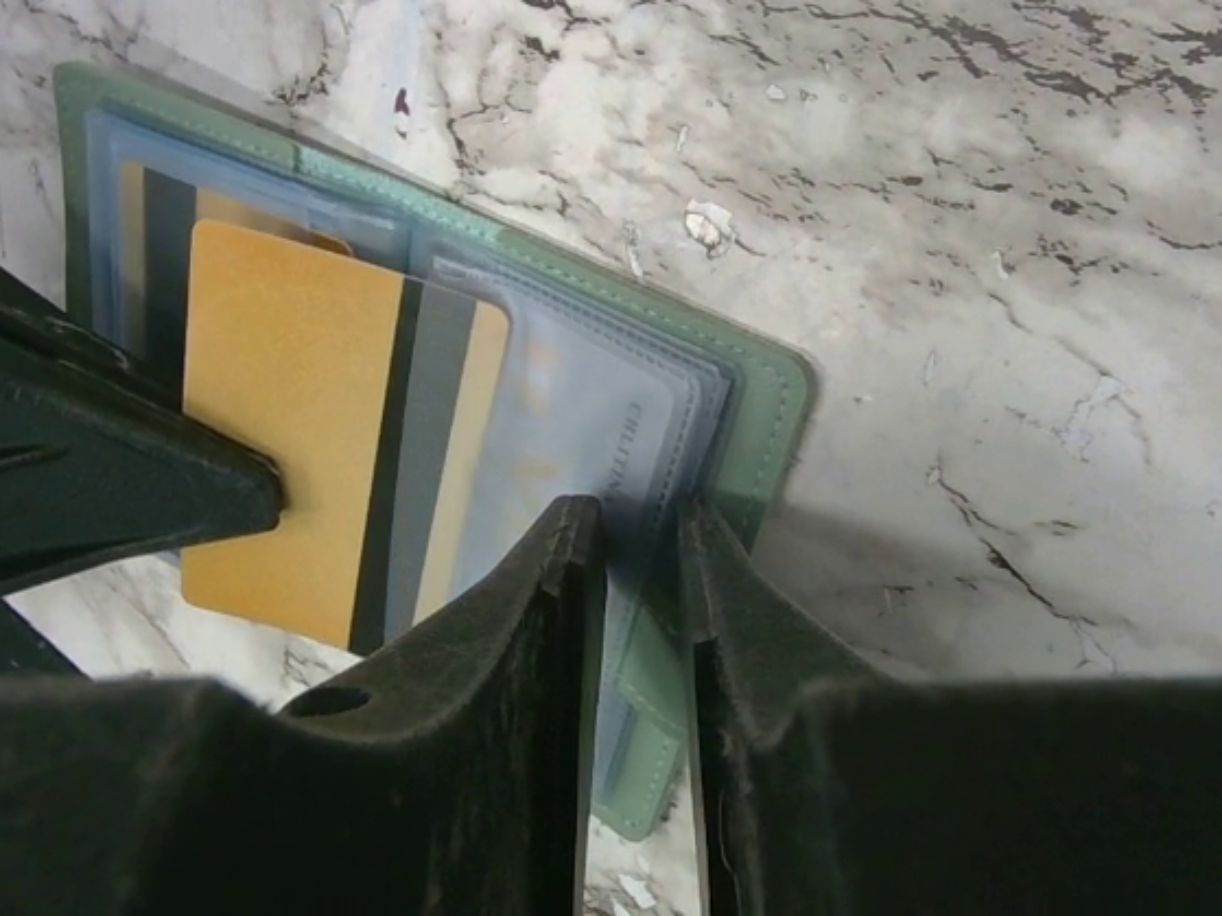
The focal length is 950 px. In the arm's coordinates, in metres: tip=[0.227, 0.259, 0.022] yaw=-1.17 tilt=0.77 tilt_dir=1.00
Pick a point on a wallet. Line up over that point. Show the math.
Wallet: pixel (766, 416)
Going straight down, the gripper lands at: (658, 504)
Offset right in the image ≈ 0.018 m
Offset up in the image ≈ 0.016 m
Image right, in the arm's axes = (cos(yaw), sin(yaw)) = (cos(-1.17), sin(-1.17)) = (0.390, -0.921)
Image up, in the arm's axes = (-sin(yaw), cos(yaw)) = (0.921, 0.390)
Move = offset right * image right + offset up * image up = 0.018 * (0.390, -0.921) + 0.016 * (0.921, 0.390) = (0.022, -0.010) m
New position = tip + move = (0.227, 0.259) + (0.022, -0.010) = (0.249, 0.249) m
Length of the move = sqrt(0.022^2 + (-0.010)^2) = 0.024 m
Lined up before moving (within 0.02 m)? 0.024 >= 0.02, so no
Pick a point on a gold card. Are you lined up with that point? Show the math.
Gold card: pixel (296, 416)
Going straight down, the gripper lands at: (658, 504)
Offset right in the image ≈ -0.069 m
Offset up in the image ≈ 0.010 m
Image right, in the arm's axes = (cos(yaw), sin(yaw)) = (cos(-1.17), sin(-1.17)) = (0.390, -0.921)
Image up, in the arm's axes = (-sin(yaw), cos(yaw)) = (0.921, 0.390)
Move = offset right * image right + offset up * image up = -0.069 * (0.390, -0.921) + 0.010 * (0.921, 0.390) = (-0.018, 0.067) m
New position = tip + move = (0.227, 0.259) + (-0.018, 0.067) = (0.209, 0.326) m
Length of the move = sqrt((-0.018)^2 + 0.067^2) = 0.069 m
Lined up (within 0.02 m)? 0.069 >= 0.02, so no
